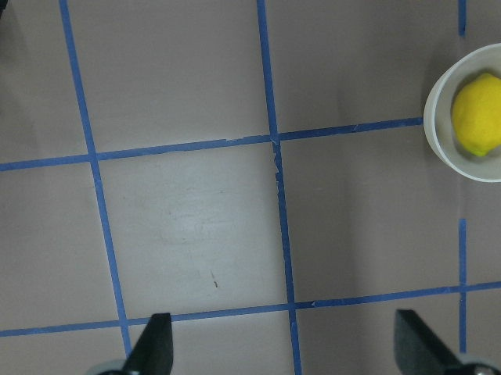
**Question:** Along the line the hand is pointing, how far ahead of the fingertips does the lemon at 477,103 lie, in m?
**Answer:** 0.283

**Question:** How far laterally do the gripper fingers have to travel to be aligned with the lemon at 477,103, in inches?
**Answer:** 9.8 to the right

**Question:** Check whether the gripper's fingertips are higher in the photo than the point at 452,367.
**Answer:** yes

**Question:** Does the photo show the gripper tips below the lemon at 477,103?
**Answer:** yes

